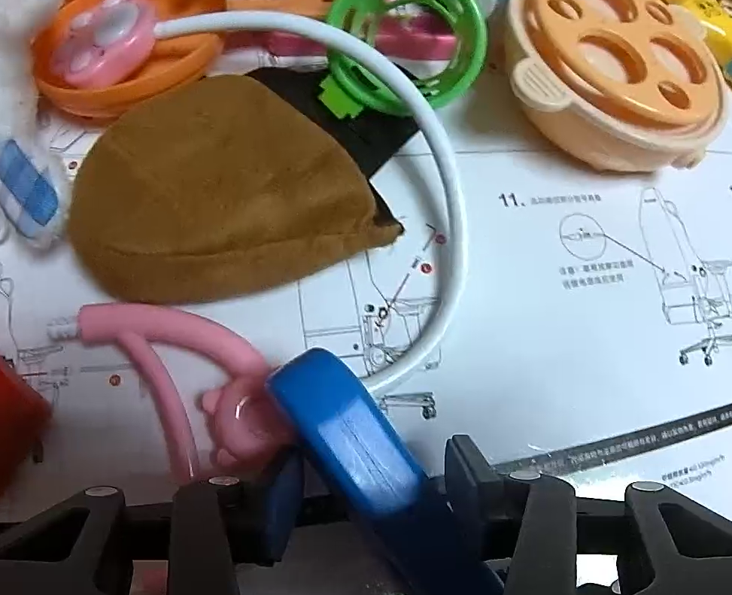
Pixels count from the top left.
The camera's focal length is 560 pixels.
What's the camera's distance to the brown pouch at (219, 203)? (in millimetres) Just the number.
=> 177
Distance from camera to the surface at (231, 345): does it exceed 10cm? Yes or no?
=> Yes
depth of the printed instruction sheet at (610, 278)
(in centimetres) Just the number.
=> 21.5
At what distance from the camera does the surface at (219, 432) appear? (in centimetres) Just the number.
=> 17.0
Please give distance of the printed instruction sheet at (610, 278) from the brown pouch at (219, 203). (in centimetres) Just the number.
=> 15.4
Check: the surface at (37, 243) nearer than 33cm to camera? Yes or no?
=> Yes
